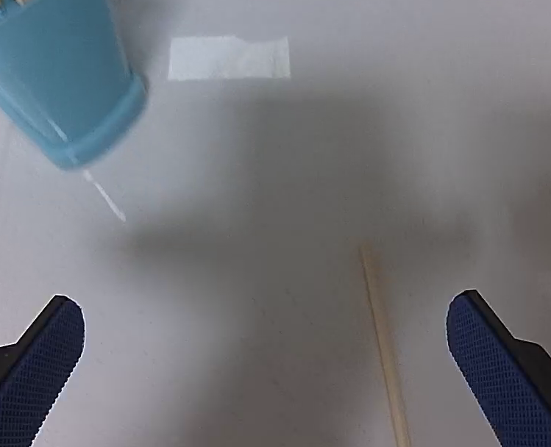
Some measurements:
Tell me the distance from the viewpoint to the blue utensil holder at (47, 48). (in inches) I'd say 6.6 in.
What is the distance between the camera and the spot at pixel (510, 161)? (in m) 0.282 m or so.
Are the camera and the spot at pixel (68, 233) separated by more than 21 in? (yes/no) no
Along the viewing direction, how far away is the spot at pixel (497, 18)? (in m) 0.323 m or so.
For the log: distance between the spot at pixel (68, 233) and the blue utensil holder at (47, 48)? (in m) My estimate is 0.117 m.
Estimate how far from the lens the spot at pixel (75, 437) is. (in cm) About 21.5 cm from the camera.
